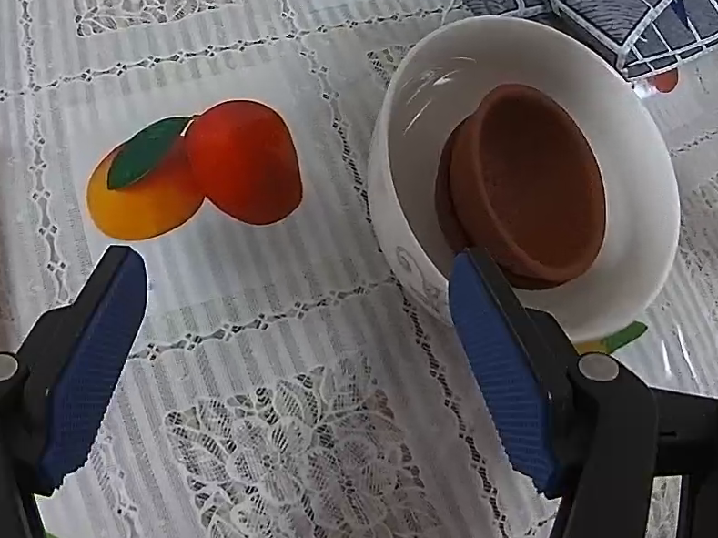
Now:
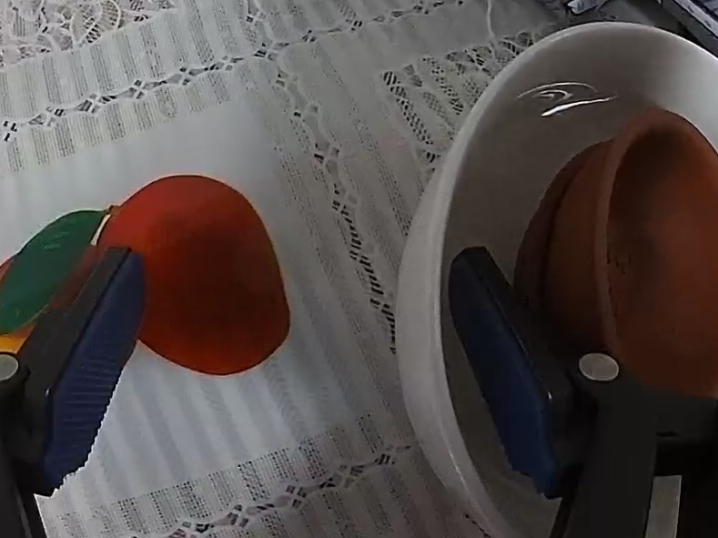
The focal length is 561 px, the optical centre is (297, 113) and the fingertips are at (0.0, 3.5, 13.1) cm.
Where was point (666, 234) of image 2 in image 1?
[531, 168]
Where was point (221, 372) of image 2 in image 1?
[257, 223]
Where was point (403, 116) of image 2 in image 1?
[380, 78]
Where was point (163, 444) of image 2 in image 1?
[214, 270]
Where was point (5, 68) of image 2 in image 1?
[118, 30]
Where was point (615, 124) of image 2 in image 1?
[488, 89]
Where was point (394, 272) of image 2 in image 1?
[369, 170]
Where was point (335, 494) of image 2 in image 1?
[327, 311]
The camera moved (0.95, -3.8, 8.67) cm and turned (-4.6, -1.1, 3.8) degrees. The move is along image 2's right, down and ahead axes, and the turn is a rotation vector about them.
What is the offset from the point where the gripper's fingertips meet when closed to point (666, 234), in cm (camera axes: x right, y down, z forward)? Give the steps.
In image 1: (531, 168)
Lens distortion: too large to triangulate
Estimated depth: about 11.6 cm
Right of the camera: about 9.3 cm
Down from the camera: about 3.0 cm
From the fingertips = (right, down, depth) - fingertips = (9.3, 3.0, 11.6) - (0.0, 3.5, 13.1) = (9.3, -0.5, -1.5) cm
Would closing now pinch that exact spot? no
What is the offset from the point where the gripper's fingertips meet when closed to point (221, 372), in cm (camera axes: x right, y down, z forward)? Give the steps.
In image 1: (257, 223)
Lens distortion: too large to triangulate
Estimated depth: about 12.5 cm
Right of the camera: about -1.8 cm
Down from the camera: about 6.3 cm
From the fingertips = (right, down, depth) - fingertips = (-1.8, 6.3, 12.5) - (0.0, 3.5, 13.1) = (-1.8, 2.8, -0.6) cm
Would closing now pinch that exact spot? no
